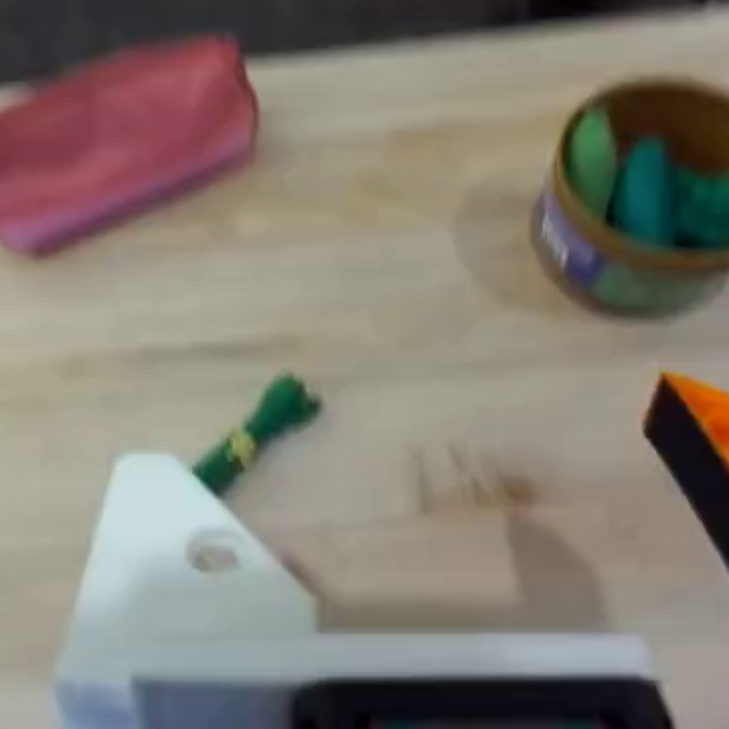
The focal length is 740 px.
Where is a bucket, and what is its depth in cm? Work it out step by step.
Location: (640, 280)
Endpoints: (626, 313), (707, 86)
Size in pixels = √((707 − 626)² + (313 − 86)²) = 241 px
Actual size ≈ 15.1 cm
Depth = focal length × actual size / size in pixels = 740 × 15.1 / 241 = 46.4 cm
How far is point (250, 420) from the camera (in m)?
0.484
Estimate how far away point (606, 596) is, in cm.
44.0
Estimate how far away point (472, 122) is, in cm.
59.5
